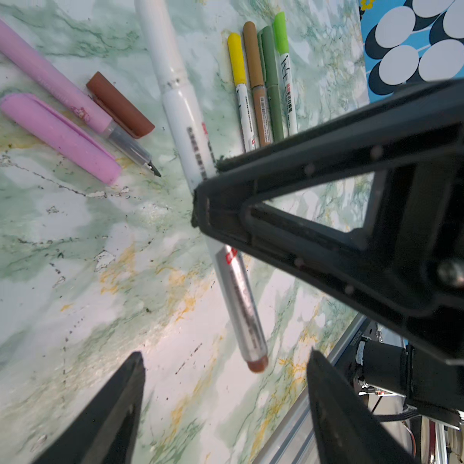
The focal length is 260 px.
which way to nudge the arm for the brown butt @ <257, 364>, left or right The answer is right.
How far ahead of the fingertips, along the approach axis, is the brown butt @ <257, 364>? Around 6 millimetres forward.
